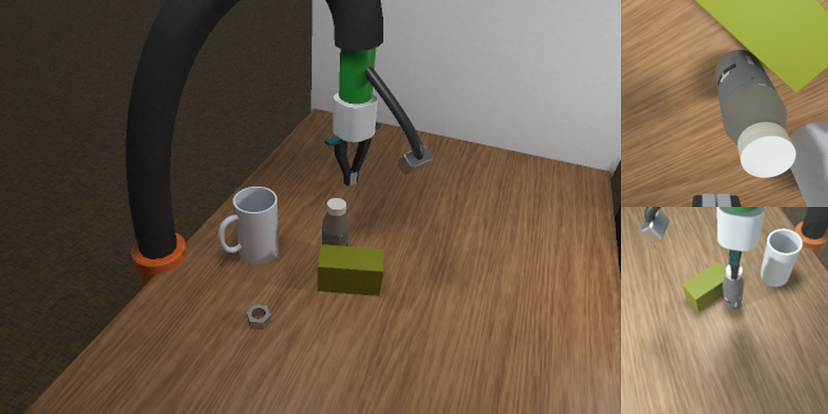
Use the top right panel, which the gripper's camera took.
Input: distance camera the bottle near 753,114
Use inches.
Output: roughly 6.2in
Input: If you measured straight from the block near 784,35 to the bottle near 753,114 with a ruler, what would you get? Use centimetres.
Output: roughly 6.0cm
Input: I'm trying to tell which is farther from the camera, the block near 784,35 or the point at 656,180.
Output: the point at 656,180
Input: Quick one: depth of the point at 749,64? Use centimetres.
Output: roughly 21.0cm
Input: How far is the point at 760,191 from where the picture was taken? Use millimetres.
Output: roughly 337mm
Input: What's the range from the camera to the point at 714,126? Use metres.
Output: roughly 0.281m
